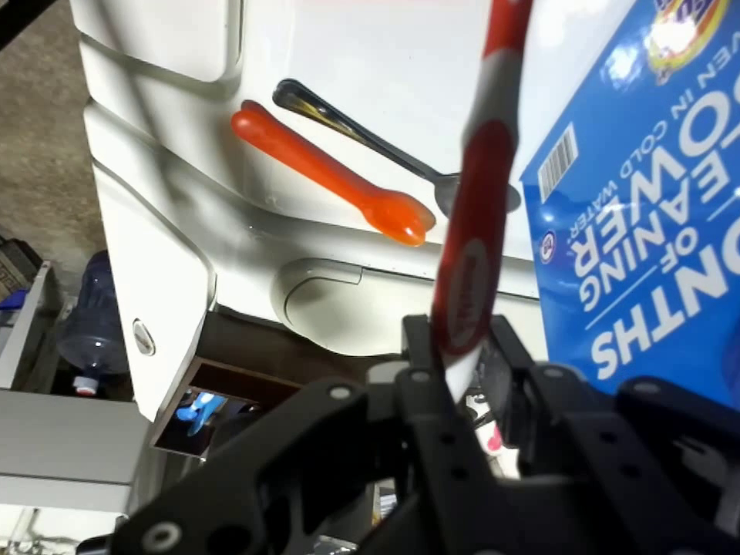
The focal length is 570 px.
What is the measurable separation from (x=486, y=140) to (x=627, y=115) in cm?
16.1

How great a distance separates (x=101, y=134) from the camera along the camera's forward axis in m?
0.45

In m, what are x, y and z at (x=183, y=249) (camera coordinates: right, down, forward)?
(-0.167, -0.025, 0.503)

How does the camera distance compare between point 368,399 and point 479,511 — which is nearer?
point 479,511

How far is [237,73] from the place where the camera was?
1.111ft

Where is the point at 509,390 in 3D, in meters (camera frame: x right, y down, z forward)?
(0.035, 0.029, 0.144)

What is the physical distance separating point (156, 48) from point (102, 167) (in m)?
0.17

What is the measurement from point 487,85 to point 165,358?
0.66 m

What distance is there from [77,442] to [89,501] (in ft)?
0.68

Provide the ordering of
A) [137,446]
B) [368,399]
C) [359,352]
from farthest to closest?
1. [137,446]
2. [359,352]
3. [368,399]

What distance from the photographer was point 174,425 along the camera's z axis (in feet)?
2.20

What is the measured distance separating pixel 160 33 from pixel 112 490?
1502 millimetres

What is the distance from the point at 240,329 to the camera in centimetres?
54.0

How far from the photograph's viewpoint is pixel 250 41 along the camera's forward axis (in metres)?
0.32

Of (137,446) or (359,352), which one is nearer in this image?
(359,352)

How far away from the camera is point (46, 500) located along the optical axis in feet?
4.83

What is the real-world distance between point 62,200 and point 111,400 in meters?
0.64

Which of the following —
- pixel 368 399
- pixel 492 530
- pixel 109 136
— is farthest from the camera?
pixel 109 136

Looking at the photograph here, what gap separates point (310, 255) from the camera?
459 millimetres

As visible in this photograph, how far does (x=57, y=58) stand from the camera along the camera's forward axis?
4.279ft

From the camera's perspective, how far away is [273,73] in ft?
1.08

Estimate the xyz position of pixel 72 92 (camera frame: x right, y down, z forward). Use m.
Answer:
(-0.731, -0.456, 1.379)

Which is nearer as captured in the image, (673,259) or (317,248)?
(673,259)
